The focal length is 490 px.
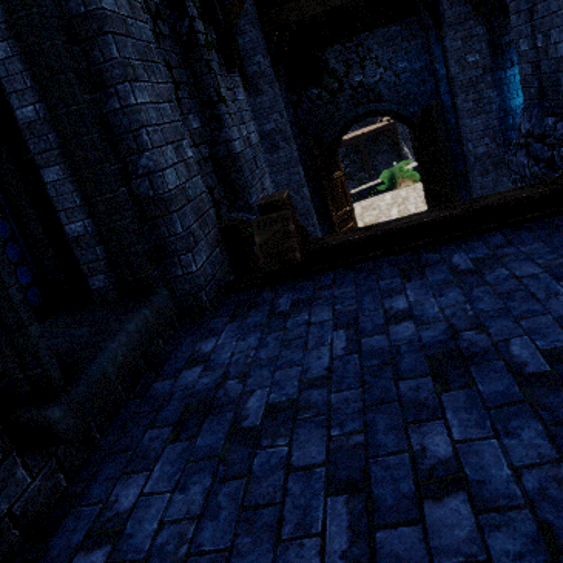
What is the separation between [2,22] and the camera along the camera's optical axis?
2.95 meters

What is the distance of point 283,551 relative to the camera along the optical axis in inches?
75.5

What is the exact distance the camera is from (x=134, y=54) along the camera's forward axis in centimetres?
414

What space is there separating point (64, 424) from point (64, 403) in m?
0.10

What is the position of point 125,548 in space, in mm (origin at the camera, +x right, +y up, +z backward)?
(-661, -1127, -2181)

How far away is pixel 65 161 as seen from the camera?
3243mm

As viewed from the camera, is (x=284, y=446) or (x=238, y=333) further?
(x=238, y=333)

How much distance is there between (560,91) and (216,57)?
4.78 metres

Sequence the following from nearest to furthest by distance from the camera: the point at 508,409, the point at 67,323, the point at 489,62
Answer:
the point at 508,409
the point at 67,323
the point at 489,62

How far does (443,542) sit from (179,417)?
68.7 inches

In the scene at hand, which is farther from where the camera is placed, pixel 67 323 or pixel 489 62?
pixel 489 62

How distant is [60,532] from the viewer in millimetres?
2399

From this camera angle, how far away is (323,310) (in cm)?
386

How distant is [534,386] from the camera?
233 centimetres

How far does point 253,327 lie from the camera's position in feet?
13.0

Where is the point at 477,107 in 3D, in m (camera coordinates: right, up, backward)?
(4.91, 4.39, -12.04)

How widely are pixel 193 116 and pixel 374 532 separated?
5568 mm

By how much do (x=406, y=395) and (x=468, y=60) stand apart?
11.6 metres

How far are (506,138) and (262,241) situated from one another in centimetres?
1058

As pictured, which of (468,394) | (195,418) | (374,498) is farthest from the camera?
(195,418)

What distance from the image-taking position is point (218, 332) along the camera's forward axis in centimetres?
409

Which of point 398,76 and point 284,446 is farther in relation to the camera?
point 398,76

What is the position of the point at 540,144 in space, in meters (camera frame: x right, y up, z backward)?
(3.75, 2.00, -6.96)
